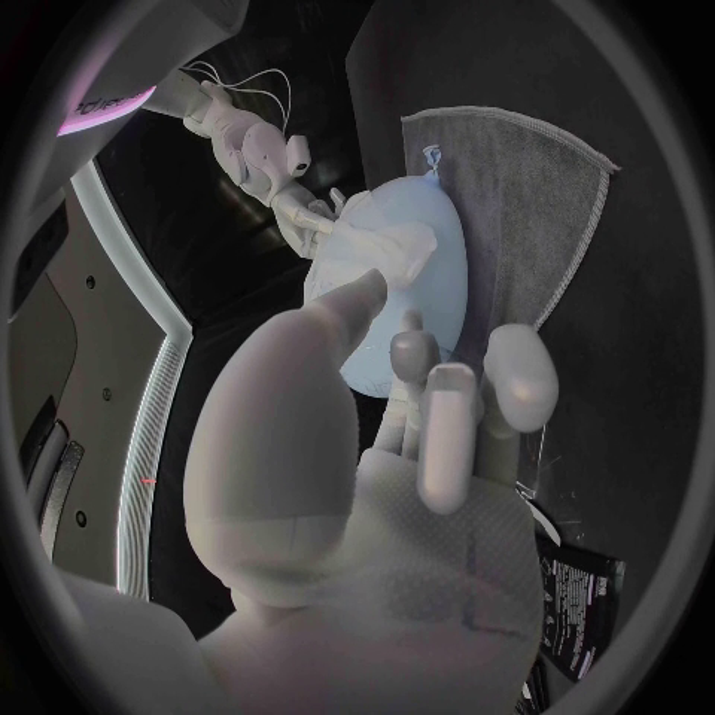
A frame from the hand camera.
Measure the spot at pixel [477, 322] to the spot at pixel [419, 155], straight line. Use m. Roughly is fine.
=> Somewhere around 0.20 metres.
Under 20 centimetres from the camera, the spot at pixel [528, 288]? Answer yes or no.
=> yes
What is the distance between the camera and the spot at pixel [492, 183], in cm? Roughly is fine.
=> Somewhere near 13 centimetres.
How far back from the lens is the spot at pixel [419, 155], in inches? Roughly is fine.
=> About 9 inches from the camera.
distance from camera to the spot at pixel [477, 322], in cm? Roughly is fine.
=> The spot at pixel [477, 322] sits about 21 centimetres away.
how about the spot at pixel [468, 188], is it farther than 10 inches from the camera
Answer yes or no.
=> no
